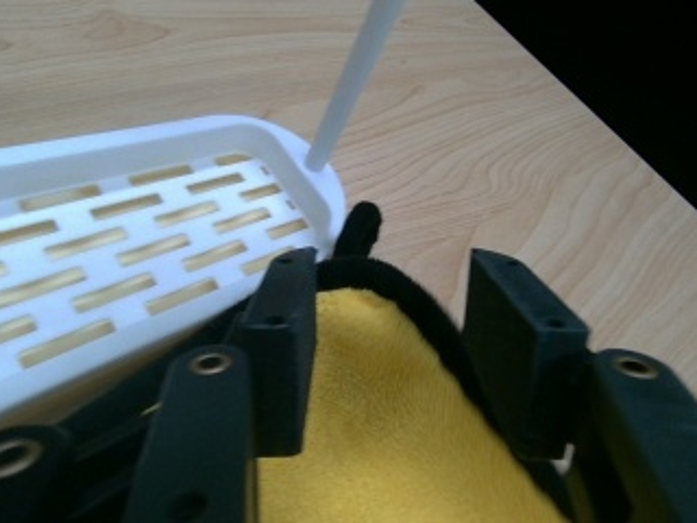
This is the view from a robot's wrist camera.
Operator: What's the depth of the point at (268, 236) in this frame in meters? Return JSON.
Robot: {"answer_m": 0.163}
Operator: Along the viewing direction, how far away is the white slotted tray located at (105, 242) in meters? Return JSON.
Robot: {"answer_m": 0.138}
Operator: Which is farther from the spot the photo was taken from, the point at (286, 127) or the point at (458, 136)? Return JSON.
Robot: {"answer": "point at (458, 136)"}
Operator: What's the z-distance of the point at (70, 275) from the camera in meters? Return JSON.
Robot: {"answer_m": 0.129}
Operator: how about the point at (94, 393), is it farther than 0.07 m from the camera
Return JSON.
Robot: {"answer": true}
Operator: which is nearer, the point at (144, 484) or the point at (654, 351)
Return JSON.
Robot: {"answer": "point at (144, 484)"}
